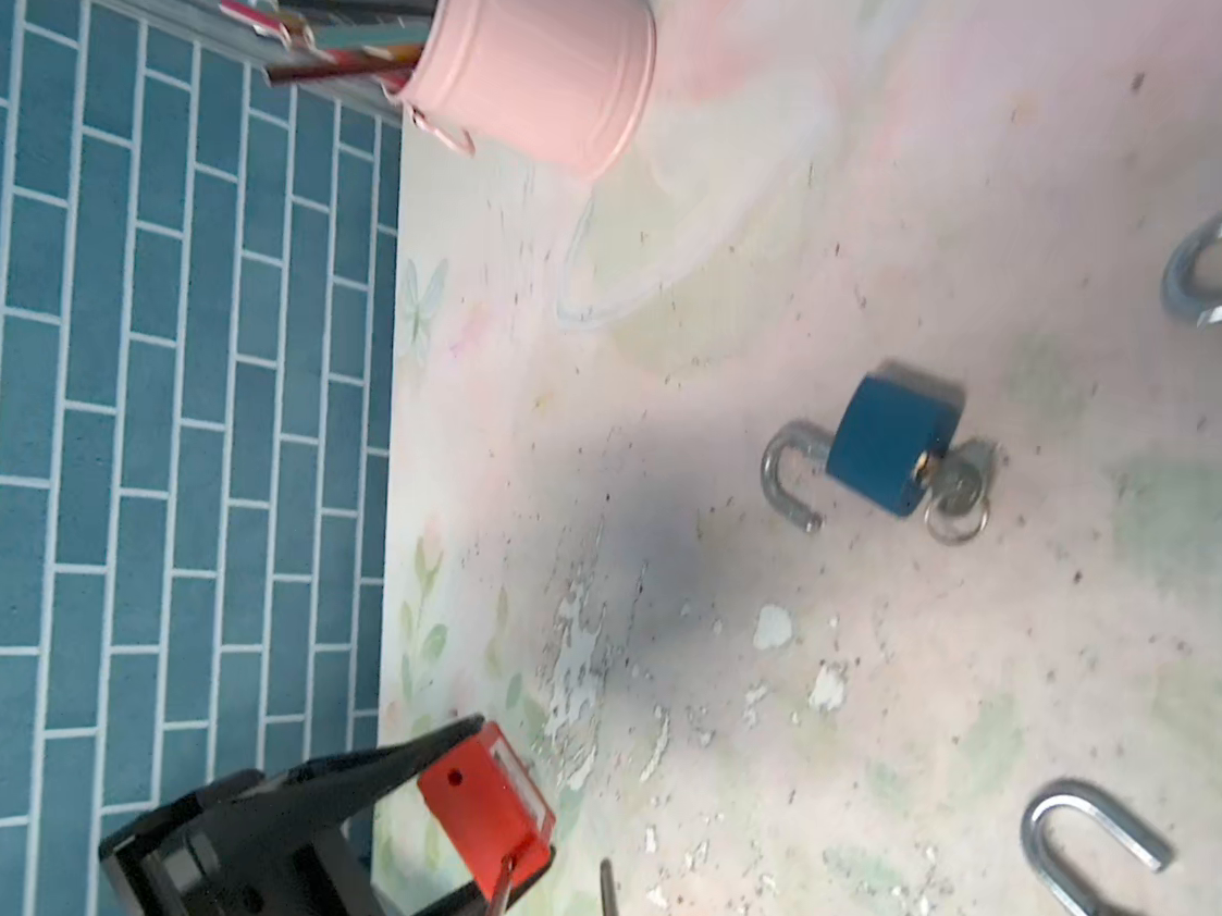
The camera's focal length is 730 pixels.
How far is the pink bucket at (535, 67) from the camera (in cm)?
37.3
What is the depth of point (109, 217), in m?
0.625
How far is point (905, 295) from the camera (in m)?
0.264
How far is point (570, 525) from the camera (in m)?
0.435
